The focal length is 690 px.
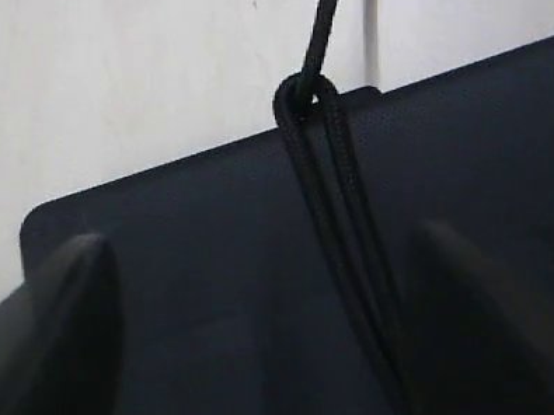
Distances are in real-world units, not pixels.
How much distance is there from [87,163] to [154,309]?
12.2 centimetres

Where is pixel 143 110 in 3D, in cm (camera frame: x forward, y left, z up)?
(33.9, 6.6, 4.8)

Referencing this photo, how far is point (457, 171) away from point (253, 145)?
0.072m

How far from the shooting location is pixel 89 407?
11.5 centimetres

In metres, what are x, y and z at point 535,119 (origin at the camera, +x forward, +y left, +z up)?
(0.227, -0.084, 0.029)

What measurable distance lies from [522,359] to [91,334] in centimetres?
6.6

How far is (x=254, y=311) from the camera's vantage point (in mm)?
239

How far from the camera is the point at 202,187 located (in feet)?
0.825

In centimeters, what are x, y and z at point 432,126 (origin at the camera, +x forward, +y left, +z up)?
(23.6, -5.3, 2.8)

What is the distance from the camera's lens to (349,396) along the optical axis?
228mm

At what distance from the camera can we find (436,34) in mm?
309

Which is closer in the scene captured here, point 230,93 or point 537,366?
point 537,366

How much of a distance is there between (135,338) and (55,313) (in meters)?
0.154

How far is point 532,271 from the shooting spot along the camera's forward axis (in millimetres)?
221

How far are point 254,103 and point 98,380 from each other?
0.719 feet

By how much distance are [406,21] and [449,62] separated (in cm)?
2.9

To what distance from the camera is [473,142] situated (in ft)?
0.759

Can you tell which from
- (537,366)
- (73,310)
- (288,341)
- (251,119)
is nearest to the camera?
(537,366)

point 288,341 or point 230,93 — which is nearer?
point 288,341

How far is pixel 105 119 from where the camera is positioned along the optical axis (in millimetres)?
344

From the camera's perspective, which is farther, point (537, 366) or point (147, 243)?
point (147, 243)

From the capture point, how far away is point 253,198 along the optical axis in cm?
24.6

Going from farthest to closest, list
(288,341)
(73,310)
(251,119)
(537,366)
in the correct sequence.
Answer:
(251,119), (288,341), (73,310), (537,366)
